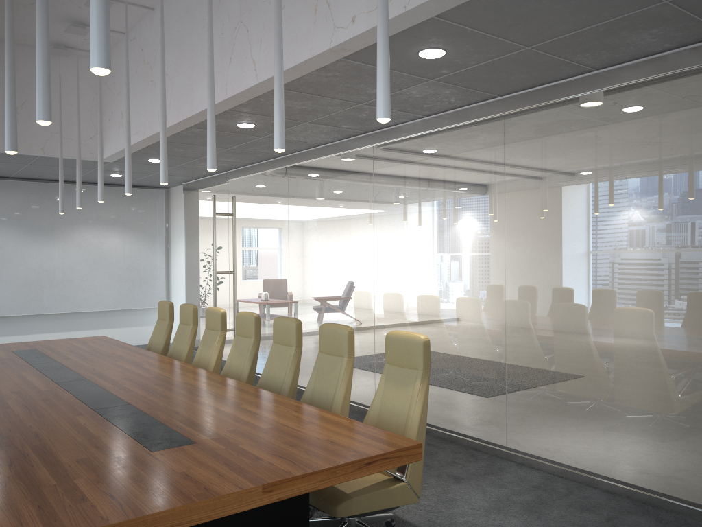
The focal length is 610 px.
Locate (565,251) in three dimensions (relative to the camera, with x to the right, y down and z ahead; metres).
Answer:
(1.89, -0.11, 5.36)

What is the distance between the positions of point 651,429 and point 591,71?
9.66 feet

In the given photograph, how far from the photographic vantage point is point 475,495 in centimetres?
501

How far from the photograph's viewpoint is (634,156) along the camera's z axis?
485 centimetres

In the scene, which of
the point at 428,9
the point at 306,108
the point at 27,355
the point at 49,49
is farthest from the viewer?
the point at 27,355

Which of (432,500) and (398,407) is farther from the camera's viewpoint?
(432,500)

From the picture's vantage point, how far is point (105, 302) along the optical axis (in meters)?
12.1

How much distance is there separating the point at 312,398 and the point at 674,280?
301 centimetres

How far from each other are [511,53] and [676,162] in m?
1.50

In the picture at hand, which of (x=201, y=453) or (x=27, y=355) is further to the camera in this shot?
(x=27, y=355)

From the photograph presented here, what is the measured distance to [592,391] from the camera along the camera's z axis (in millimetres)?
5166

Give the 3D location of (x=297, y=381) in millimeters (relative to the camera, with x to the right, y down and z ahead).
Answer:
(-492, 1076, 5564)

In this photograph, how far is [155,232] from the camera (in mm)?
12688

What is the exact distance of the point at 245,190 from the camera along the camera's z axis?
10130 mm

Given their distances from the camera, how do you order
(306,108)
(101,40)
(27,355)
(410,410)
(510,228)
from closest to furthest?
(101,40) < (410,410) < (510,228) < (306,108) < (27,355)

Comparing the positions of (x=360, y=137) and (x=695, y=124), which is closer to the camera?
(x=695, y=124)

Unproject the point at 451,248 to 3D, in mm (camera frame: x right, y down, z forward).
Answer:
(1064, -156, 6442)

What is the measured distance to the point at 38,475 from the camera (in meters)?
3.01

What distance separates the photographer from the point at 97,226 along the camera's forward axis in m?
12.0

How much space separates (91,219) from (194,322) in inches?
222

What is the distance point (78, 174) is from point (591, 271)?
20.3 ft

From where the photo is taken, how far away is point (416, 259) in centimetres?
687

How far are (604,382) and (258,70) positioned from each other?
3961mm
